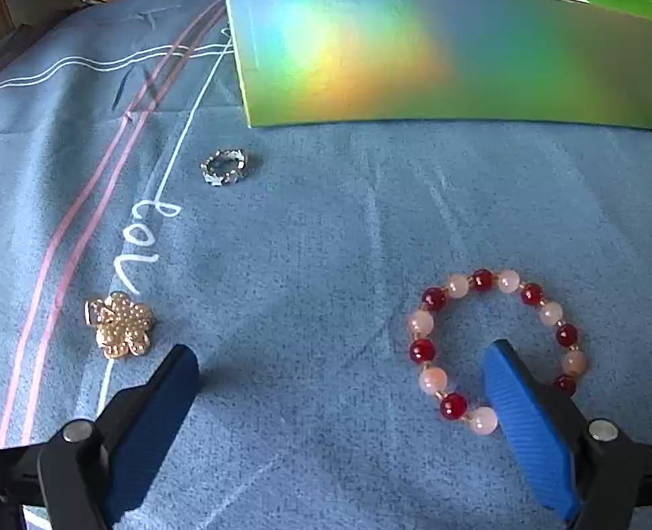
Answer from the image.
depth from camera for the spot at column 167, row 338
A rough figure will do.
132 millimeters
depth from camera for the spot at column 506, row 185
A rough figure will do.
167 millimeters
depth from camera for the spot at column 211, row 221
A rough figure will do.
163 millimeters
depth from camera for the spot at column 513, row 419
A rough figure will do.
90 millimeters
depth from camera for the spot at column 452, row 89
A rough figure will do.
180 millimeters
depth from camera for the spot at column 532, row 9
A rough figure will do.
142 millimeters
